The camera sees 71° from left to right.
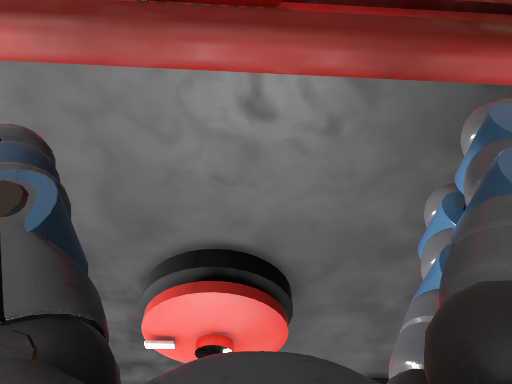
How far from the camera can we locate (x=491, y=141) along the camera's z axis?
3.46 inches

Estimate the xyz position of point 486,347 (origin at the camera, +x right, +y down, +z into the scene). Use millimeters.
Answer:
(29, 20, 45)

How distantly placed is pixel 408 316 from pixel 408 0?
33.5cm

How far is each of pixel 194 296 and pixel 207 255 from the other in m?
0.030

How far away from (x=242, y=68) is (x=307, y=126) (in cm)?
6.2

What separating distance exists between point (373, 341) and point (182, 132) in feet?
0.918

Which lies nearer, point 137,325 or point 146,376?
point 137,325

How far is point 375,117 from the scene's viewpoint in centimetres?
19.1

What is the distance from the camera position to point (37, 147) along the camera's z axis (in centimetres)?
10.3

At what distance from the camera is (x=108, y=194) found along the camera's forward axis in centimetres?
22.4

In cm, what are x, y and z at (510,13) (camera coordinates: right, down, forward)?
(24.0, -16.9, 33.9)

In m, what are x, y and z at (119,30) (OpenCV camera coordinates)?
(-0.051, -0.060, 0.134)

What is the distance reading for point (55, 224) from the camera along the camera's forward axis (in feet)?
0.247

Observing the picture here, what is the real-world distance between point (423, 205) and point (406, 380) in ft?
0.594

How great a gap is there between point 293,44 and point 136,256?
19.2 centimetres

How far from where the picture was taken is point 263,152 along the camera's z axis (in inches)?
8.06

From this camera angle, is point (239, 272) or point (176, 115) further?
point (239, 272)

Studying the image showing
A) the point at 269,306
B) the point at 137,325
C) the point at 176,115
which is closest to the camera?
the point at 176,115

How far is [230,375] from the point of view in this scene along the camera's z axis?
0.124ft

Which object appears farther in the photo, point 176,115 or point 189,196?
point 189,196

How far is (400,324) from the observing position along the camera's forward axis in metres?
0.328

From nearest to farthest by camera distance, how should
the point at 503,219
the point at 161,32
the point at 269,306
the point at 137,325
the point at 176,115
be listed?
the point at 503,219
the point at 161,32
the point at 176,115
the point at 269,306
the point at 137,325

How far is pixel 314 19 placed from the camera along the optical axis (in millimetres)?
145
